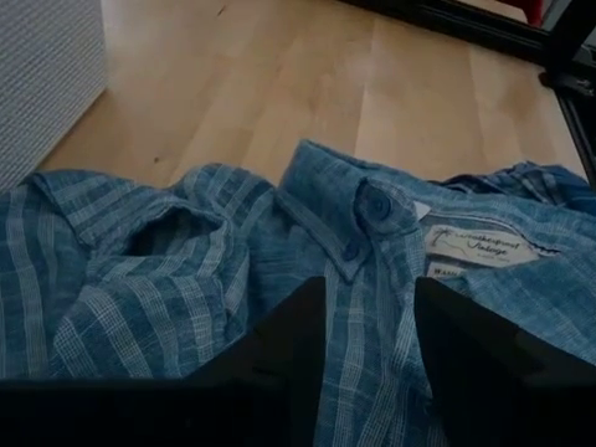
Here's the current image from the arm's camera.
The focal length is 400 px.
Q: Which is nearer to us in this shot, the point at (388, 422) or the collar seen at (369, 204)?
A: The point at (388, 422) is the nearer one.
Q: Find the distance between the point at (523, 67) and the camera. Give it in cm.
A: Somewhere near 50.5cm.
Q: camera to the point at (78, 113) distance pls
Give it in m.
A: I'd estimate 0.312m.
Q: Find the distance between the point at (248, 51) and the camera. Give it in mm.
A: Its depth is about 415mm.
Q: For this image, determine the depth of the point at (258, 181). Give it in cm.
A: Somewhere near 25.7cm.
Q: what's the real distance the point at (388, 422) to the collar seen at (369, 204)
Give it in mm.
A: Around 84mm, point to point.
